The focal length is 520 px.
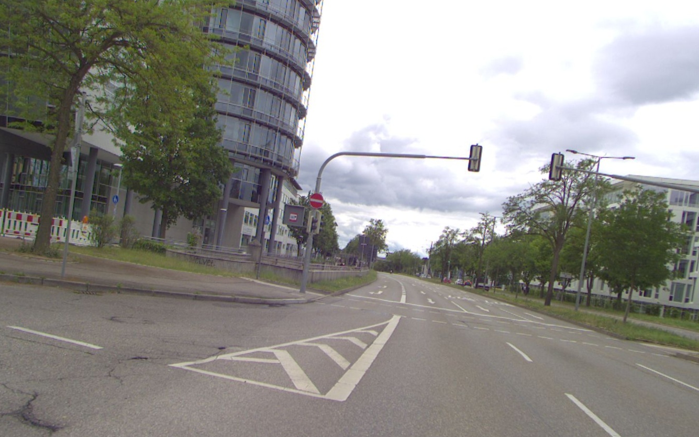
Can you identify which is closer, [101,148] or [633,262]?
[633,262]

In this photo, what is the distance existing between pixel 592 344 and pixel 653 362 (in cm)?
261

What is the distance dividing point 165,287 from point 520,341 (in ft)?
31.8

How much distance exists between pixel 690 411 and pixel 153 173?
28.2 meters

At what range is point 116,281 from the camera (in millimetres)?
12850

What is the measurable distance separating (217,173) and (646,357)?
2466cm

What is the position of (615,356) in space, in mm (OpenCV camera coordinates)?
(6972, 3499, 13543)

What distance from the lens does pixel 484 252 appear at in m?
60.6

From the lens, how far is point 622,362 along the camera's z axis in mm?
12357

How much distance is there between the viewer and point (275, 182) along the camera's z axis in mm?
60526

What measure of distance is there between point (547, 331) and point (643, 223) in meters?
9.88

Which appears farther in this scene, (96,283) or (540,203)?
(540,203)

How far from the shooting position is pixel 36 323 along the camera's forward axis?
7041 millimetres

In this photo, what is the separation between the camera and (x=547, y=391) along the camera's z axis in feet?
24.8

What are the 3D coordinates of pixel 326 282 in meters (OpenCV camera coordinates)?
(-1.24, 3.26, 27.02)

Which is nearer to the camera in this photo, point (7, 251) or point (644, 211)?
point (7, 251)

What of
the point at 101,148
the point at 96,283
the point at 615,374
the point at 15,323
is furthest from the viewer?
the point at 101,148

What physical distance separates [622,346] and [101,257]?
17966 millimetres

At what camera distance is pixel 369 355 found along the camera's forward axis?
8.50 metres

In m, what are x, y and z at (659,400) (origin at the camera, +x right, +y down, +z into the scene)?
(4.80, 2.73, 7.98)

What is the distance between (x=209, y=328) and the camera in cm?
907

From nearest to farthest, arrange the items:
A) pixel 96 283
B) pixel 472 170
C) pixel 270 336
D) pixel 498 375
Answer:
pixel 498 375
pixel 270 336
pixel 96 283
pixel 472 170

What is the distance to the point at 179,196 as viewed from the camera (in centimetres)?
2954
